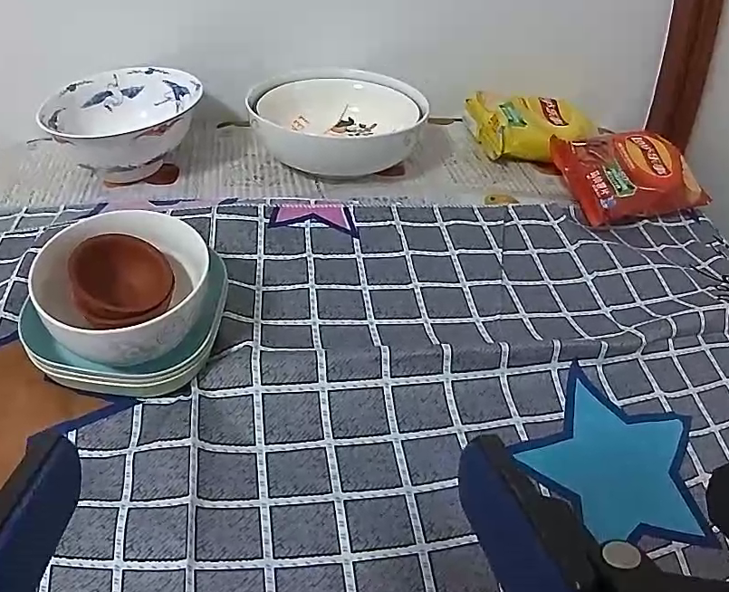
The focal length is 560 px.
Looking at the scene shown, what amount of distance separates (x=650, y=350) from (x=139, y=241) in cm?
40.9

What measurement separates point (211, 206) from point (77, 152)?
5.89 inches

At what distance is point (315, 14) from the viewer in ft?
1.968

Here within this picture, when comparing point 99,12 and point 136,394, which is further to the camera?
point 99,12

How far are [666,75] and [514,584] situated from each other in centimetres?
86.8

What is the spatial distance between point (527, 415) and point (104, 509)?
279mm

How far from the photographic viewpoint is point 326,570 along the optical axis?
27.6 cm

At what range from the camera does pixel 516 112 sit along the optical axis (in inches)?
24.59

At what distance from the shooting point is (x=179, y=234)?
37.3 centimetres

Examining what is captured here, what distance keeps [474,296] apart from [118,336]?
281mm

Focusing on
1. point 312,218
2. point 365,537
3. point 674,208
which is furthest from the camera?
point 674,208

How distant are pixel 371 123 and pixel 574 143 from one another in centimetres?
23.7

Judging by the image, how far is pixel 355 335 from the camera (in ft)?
1.342

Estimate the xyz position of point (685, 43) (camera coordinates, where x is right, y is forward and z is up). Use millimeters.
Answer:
(494, 667, 362)

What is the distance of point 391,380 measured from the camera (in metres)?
0.371

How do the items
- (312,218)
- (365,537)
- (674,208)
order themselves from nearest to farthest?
(365,537) < (312,218) < (674,208)

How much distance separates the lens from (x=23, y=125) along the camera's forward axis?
0.590 metres

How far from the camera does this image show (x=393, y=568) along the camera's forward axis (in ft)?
0.922

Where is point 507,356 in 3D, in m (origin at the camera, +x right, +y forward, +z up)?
(0.102, 0.386, -0.042)

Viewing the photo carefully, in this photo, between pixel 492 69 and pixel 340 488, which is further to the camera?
pixel 492 69

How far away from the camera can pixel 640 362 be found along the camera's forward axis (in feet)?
1.348

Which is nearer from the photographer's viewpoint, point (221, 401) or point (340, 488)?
point (340, 488)

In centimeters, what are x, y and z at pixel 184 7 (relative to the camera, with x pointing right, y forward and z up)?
(-19.6, 55.7, 33.5)
